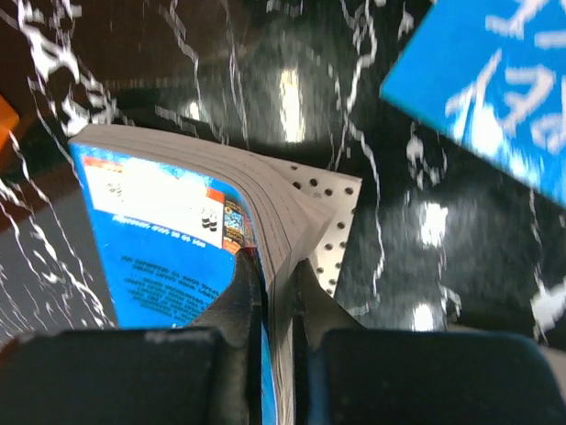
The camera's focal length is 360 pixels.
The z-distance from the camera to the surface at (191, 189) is 15 centimetres.
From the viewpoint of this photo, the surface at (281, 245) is 12 centimetres away.
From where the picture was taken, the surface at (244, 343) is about 6 centimetres away.
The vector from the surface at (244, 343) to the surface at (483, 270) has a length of 12 centimetres.
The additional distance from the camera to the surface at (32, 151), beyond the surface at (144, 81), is 5 centimetres.
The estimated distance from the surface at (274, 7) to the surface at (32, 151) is 17 centimetres.
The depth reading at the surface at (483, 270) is 14 centimetres.
